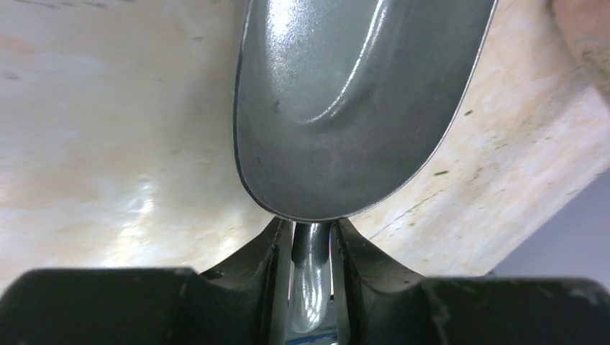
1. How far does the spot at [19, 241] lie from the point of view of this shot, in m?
approximately 0.11 m
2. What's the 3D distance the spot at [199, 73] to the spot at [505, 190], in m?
approximately 0.33 m
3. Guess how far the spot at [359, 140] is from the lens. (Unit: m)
approximately 0.13 m
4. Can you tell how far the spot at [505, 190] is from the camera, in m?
approximately 0.32 m
